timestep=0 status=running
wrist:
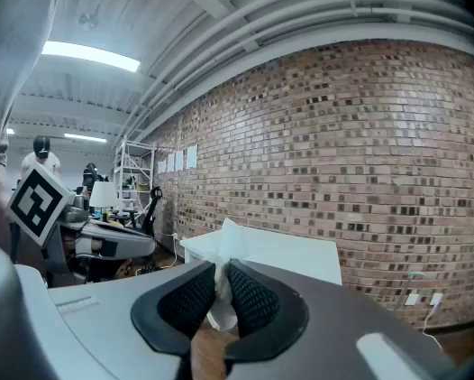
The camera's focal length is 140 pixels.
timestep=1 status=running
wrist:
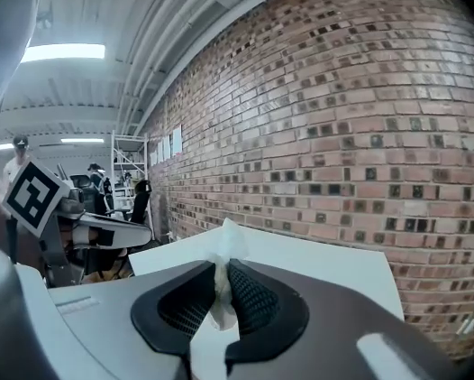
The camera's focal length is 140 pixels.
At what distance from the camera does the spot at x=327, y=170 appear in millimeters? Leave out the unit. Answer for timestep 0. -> 842
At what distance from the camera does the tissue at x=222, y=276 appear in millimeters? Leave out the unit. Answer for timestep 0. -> 99
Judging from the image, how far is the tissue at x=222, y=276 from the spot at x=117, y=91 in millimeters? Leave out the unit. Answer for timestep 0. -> 3511
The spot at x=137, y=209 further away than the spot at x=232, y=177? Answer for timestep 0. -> yes
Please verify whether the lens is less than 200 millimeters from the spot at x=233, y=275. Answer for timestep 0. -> yes
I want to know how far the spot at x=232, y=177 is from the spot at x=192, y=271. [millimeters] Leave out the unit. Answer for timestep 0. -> 1217
